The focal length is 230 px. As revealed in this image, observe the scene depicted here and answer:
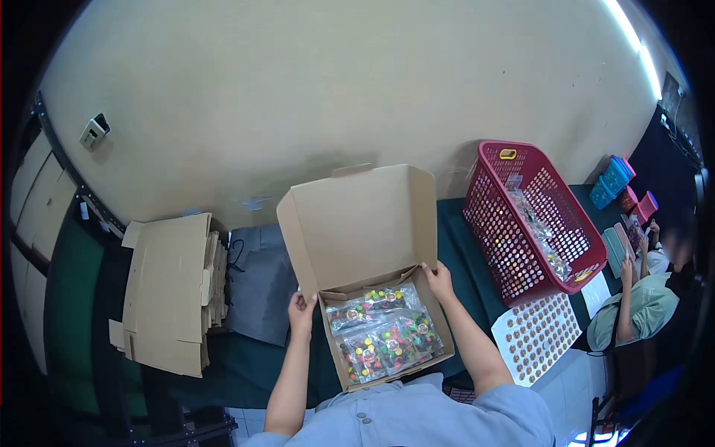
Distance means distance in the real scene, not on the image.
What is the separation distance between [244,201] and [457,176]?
77.8cm

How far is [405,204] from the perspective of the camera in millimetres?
590

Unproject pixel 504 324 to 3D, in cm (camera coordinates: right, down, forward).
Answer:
(48.8, 33.5, 61.7)

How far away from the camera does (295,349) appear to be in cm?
44.4

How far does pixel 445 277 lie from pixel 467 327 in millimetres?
150

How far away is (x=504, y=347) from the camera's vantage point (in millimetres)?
569

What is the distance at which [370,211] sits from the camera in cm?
58.1

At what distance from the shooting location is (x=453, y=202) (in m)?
0.862

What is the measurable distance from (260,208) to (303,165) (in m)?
0.212

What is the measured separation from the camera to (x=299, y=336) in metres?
0.463

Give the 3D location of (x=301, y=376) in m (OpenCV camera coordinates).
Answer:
(-0.132, 0.332, 0.414)

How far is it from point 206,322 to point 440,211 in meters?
0.883

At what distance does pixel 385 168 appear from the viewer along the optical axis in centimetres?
55.2

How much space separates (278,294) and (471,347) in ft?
1.855

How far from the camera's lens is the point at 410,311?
25.67 inches

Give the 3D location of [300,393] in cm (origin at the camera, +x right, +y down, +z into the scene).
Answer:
(-13.2, 35.9, 38.2)

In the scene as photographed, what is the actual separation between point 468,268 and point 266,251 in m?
0.719

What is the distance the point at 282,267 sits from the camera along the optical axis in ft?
2.358
